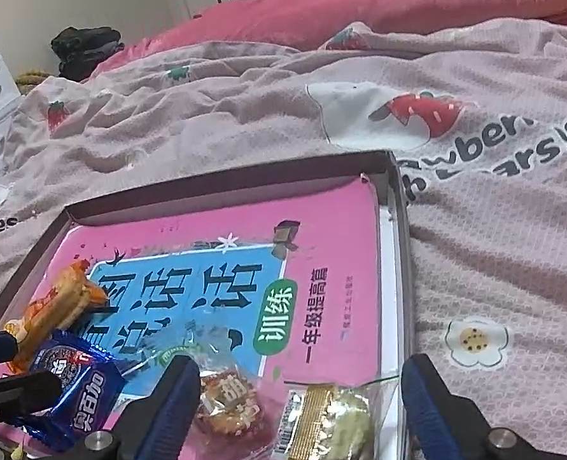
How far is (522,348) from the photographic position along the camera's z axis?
5.80 inches

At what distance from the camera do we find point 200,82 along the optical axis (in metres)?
0.52

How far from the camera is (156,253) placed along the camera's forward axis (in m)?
0.28

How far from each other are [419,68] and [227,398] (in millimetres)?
359

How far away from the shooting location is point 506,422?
0.12 meters

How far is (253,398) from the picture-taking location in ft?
0.47

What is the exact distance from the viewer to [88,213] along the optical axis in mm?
340

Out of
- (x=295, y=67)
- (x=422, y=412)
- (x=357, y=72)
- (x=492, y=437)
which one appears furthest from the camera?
(x=295, y=67)

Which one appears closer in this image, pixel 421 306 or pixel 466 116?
pixel 421 306

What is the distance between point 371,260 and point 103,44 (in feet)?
7.33

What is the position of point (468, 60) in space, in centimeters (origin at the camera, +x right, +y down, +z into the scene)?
(19.1, -18.5, 35.4)

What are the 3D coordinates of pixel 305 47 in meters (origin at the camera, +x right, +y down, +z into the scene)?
(0.031, -0.290, 0.570)

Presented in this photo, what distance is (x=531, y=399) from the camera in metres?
0.13

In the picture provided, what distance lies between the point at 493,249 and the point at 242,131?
271 millimetres

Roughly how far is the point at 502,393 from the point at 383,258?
0.10m

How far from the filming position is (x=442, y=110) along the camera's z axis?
0.27 metres

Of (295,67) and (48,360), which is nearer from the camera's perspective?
(48,360)

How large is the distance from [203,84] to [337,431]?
0.49 metres

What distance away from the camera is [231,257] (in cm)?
25.6

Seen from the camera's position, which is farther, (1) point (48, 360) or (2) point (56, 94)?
(2) point (56, 94)

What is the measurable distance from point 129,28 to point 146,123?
2.60 metres

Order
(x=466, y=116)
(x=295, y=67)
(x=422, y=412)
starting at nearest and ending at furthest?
(x=422, y=412), (x=466, y=116), (x=295, y=67)

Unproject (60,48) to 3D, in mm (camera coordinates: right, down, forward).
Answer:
(-1267, -1049, 1782)
